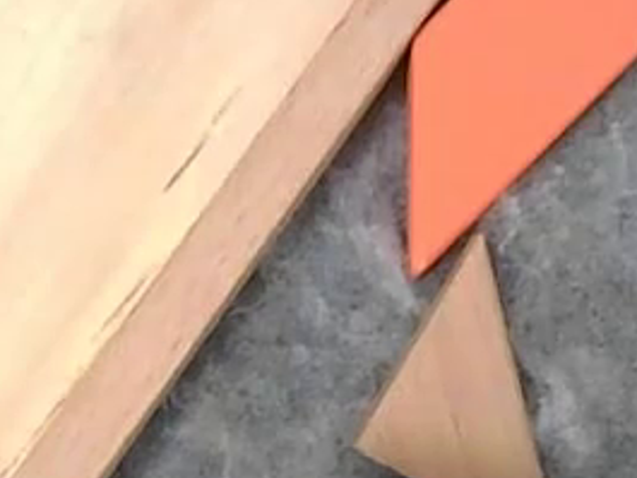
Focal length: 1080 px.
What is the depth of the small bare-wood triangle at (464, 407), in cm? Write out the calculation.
Actual span ≈ 2.3 cm
Opposite edges: (360, 434), (521, 393)
Apparent span = √((521 - 360)² + (434 - 393)²) = 166 px
Distance from the camera = focal length × actual span / apparent span = 1080 × 2.3 / 166 = 15.0 cm
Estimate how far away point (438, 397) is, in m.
0.152
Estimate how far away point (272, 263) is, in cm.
15.9
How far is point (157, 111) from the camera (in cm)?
15.7
